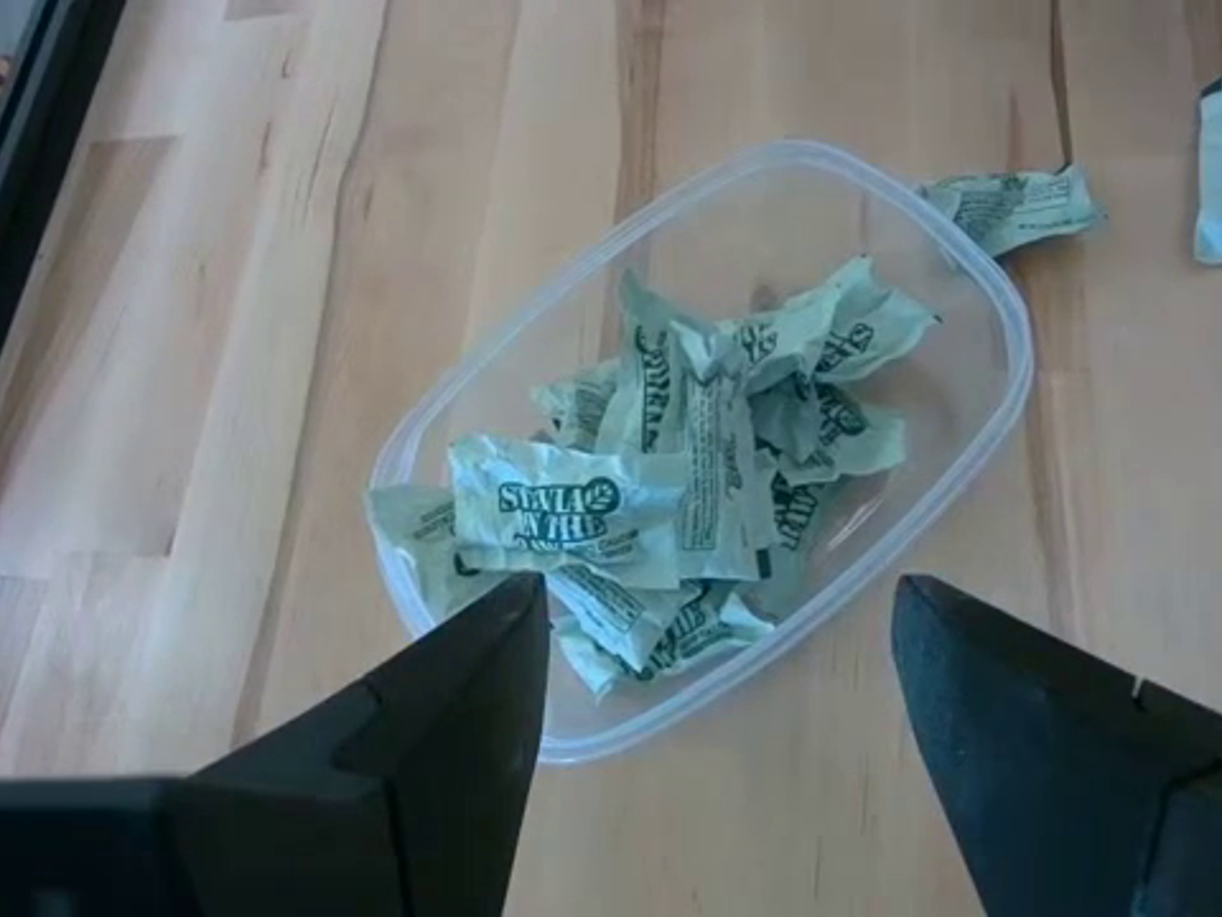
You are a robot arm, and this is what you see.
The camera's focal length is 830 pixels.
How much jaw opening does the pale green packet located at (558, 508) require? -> Approx. 2.5 cm.
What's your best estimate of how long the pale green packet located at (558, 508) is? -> Approx. 4.9 cm.
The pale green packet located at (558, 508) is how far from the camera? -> Approx. 17.3 cm.
